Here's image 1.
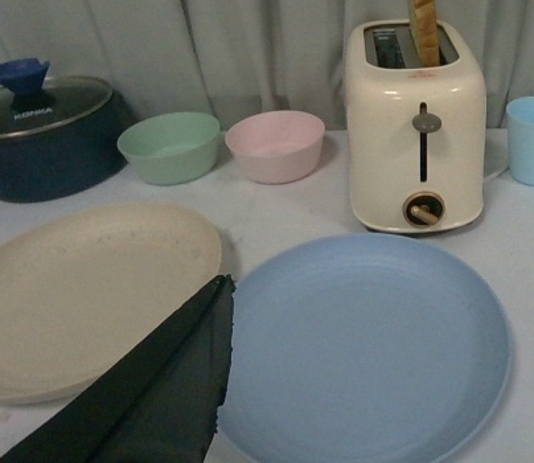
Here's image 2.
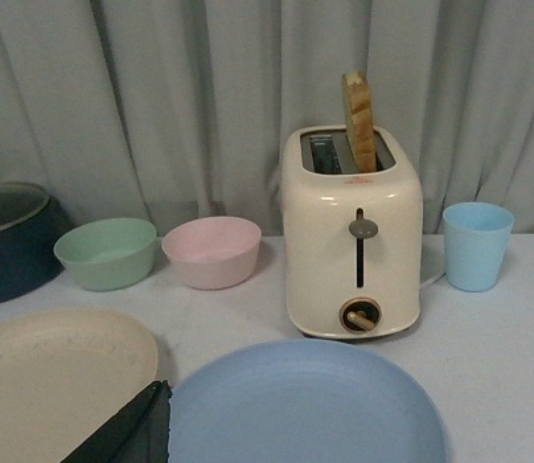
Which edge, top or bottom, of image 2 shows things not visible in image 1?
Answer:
top
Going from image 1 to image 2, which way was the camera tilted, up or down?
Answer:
up
